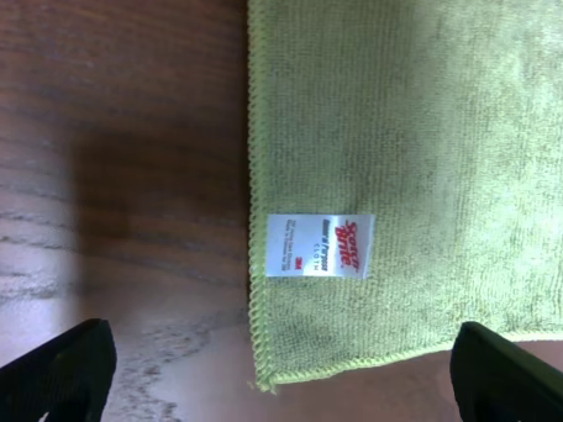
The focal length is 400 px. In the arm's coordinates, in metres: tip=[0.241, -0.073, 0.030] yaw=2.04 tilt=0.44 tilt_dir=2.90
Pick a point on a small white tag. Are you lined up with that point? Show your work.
Small white tag: at (319, 244)
Going straight down, the gripper lands at: (246, 293)
Offset right in the image ≈ 0.026 m
Offset up in the image ≈ 0.013 m
Image right, in the arm's axes = (cos(yaw), sin(yaw)) = (cos(2.04), sin(2.04)) = (-0.452, 0.892)
Image up, in the arm's axes = (-sin(yaw), cos(yaw)) = (-0.892, -0.452)
Move = offset right × image right + offset up × image up = 0.026 × (-0.452, 0.892) + 0.013 × (-0.892, -0.452) = (-0.023, 0.017) m
New position = tip + move = (0.241, -0.073) + (-0.023, 0.017) = (0.218, -0.056) m
Distance to move = √((-0.023)² + 0.017²) = 0.029 m
Lined up (within 0.02 m)? 0.029 ≥ 0.02, so no
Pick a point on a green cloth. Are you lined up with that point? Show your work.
Green cloth: at (462, 96)
Going straight down, the gripper lands at: (246, 293)
Offset right in the image ≈ 0.080 m
Offset up in the image ≈ 0.065 m
Image right, in the arm's axes = (cos(yaw), sin(yaw)) = (cos(2.04), sin(2.04)) = (-0.452, 0.892)
Image up, in the arm's axes = (-sin(yaw), cos(yaw)) = (-0.892, -0.452)
Move = offset right × image right + offset up × image up = 0.080 × (-0.452, 0.892) + 0.065 × (-0.892, -0.452) = (-0.094, 0.042) m
New position = tip + move = (0.241, -0.073) + (-0.094, 0.042) = (0.147, -0.031) m
Distance to move = √((-0.094)² + 0.042²) = 0.103 m
Lined up (within 0.02 m)? 0.103 ≥ 0.02, so no
